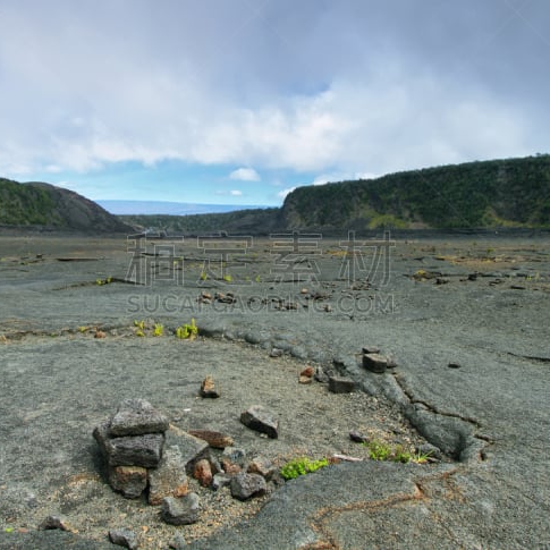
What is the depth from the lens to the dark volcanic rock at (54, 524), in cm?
285.2
